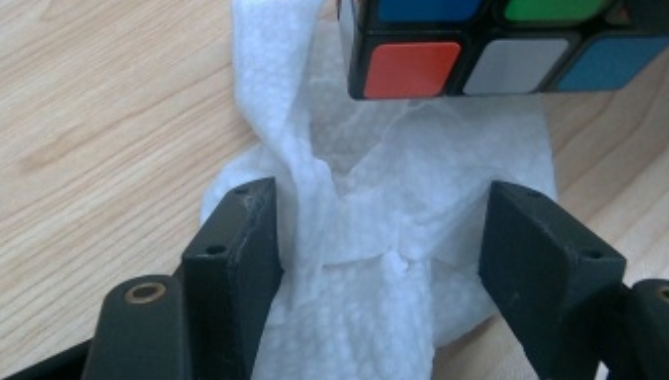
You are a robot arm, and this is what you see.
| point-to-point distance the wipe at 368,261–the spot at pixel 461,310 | 2cm |
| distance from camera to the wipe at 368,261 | 9cm |
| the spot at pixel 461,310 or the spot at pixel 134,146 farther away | the spot at pixel 134,146 |
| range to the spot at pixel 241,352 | 6cm |
